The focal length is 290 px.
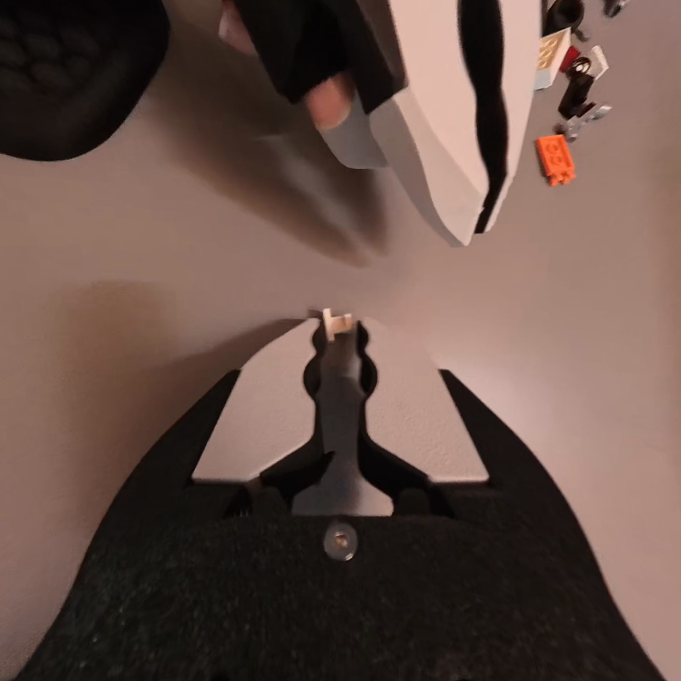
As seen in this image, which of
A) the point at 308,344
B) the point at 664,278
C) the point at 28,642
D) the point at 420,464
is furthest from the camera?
the point at 664,278

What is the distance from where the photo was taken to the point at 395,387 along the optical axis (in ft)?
0.288

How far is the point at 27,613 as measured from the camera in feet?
0.422

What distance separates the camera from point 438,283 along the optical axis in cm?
16.2

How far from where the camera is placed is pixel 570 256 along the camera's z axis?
0.170 metres

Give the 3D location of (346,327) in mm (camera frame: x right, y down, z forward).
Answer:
(3, -7, 146)

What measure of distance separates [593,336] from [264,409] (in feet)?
0.626

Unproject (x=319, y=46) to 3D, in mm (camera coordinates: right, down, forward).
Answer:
(-5, -77, 75)

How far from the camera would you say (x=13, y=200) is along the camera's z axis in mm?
145

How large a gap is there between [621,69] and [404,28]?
0.762 feet

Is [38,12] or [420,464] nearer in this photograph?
[420,464]

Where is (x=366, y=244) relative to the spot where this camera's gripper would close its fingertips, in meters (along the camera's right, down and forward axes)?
(0.015, -0.046, 0.016)

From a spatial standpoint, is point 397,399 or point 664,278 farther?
point 664,278

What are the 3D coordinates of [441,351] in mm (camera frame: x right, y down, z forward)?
(56, 6, 158)

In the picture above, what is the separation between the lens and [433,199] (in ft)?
0.293

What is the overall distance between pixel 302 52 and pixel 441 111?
4.1 centimetres

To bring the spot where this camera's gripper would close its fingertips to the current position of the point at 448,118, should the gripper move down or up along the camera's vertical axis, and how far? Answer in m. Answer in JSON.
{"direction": "up", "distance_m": 0.051}

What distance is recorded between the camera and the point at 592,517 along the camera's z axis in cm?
15.7

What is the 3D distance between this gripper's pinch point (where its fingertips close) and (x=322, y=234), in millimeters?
53

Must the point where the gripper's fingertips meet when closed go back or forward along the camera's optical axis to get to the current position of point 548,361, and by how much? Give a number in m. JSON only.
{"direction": "forward", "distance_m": 0.019}

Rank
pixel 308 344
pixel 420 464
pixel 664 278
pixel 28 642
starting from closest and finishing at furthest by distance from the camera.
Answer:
pixel 420 464, pixel 308 344, pixel 28 642, pixel 664 278

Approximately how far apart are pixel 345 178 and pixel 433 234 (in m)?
0.059

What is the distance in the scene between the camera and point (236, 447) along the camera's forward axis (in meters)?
0.070

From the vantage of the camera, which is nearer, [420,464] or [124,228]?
[420,464]

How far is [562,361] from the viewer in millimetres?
164

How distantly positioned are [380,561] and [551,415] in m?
0.159

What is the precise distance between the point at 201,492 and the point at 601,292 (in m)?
0.223
